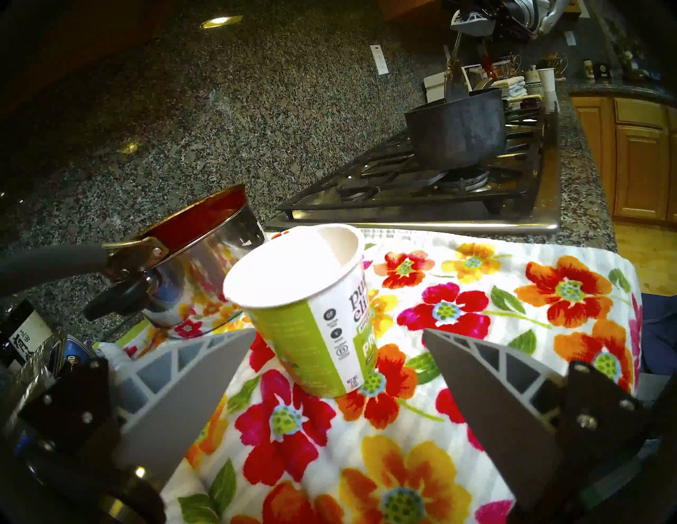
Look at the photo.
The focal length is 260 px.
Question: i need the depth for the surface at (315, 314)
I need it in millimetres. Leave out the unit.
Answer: 123

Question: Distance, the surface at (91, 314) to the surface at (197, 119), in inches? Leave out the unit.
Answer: 17.9

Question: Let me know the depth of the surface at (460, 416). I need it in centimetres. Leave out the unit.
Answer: 13.0

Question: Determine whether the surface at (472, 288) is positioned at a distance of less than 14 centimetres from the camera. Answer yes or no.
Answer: no

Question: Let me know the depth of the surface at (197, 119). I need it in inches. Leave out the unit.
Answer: 18.9

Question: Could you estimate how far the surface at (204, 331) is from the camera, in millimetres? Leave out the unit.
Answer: 285

